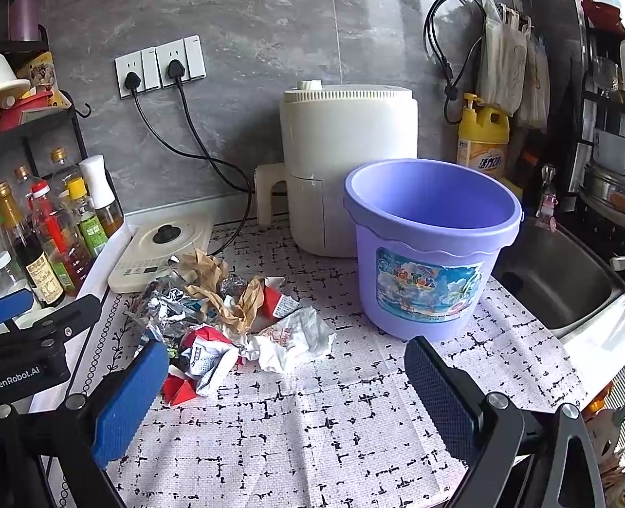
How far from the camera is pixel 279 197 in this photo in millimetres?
622

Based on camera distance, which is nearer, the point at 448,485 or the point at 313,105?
the point at 448,485

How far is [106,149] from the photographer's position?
0.492 metres

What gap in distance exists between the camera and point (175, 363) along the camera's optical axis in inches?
11.15

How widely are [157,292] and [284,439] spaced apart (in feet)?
0.802

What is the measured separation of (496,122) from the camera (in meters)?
0.563

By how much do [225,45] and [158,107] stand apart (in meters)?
0.179

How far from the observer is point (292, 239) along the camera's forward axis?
516 mm

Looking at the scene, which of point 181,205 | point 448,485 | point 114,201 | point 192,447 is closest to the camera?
point 448,485

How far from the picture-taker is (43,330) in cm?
9.9

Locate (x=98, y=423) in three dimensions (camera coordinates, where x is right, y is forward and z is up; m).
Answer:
(-0.059, 0.058, -0.048)

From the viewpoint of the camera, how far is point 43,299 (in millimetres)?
377

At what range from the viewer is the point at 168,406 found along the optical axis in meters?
0.270

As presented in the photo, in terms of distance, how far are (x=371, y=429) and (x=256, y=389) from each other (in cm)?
12.8

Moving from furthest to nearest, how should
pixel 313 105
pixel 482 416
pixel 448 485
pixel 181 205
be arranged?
pixel 181 205, pixel 313 105, pixel 448 485, pixel 482 416

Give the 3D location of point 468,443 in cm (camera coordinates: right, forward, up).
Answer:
(4.6, 6.5, -5.4)

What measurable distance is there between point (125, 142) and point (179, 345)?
0.457 metres

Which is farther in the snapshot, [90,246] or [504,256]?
[504,256]

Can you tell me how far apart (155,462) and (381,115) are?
0.474m

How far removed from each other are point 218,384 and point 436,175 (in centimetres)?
36.9

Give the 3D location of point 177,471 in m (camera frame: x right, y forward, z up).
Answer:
(-0.123, 0.208, -0.209)

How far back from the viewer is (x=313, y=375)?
0.310 m

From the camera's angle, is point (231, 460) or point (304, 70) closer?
point (231, 460)
